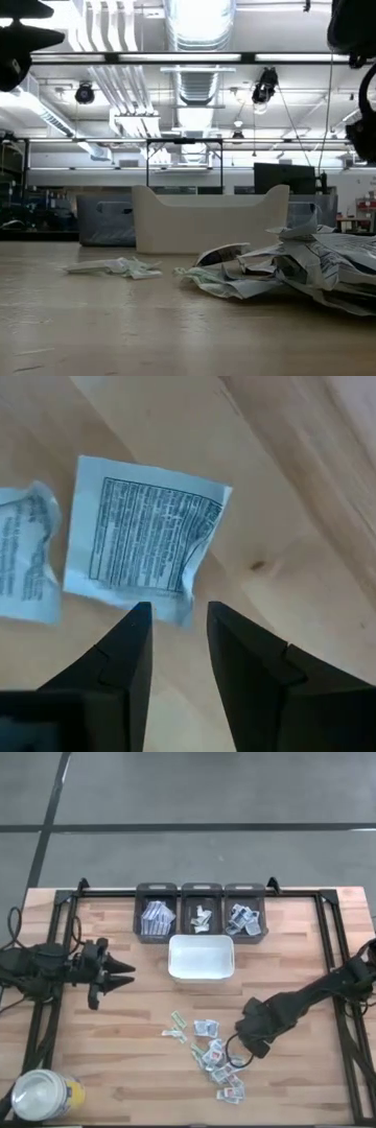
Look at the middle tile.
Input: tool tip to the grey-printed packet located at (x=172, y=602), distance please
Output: 1.0 centimeters
